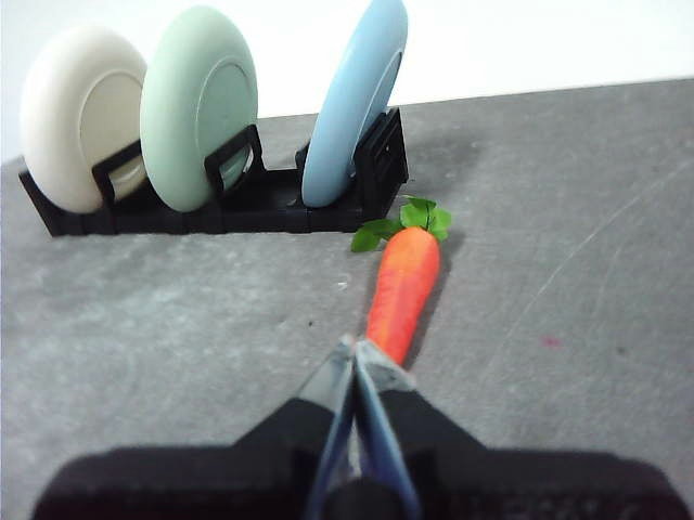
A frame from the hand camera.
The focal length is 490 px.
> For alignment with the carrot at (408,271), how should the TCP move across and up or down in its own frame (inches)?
The in-plane displacement from the gripper axis to the carrot at (408,271) amounts to 1.4 inches to the right and 2.1 inches down.
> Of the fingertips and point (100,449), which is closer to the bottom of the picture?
Point (100,449) is nearer the bottom of the picture than the fingertips.
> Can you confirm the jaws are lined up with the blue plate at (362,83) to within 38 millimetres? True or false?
False
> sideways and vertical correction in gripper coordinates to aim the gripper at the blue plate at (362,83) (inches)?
Shift 0.2 inches to the right and 2.4 inches up.
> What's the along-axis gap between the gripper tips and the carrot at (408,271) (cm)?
The carrot at (408,271): 18.6 centimetres.
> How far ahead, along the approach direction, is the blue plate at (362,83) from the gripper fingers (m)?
Estimated 0.271 metres.
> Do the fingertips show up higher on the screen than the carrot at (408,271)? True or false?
False.
